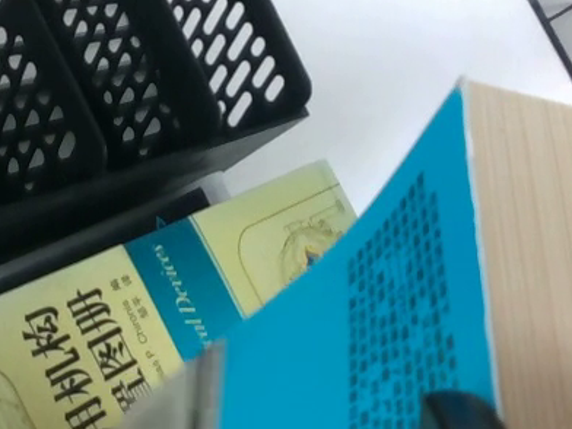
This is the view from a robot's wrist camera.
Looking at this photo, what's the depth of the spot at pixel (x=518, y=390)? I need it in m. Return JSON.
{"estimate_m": 0.116}
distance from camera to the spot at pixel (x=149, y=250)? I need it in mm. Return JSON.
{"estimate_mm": 396}
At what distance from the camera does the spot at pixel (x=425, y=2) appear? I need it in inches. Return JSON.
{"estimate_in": 34.5}
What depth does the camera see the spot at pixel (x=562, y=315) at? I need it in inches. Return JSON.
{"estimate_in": 4.9}
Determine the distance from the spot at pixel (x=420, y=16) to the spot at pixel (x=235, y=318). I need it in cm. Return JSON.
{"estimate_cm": 52.7}
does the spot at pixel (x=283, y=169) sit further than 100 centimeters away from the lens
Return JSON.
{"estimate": false}
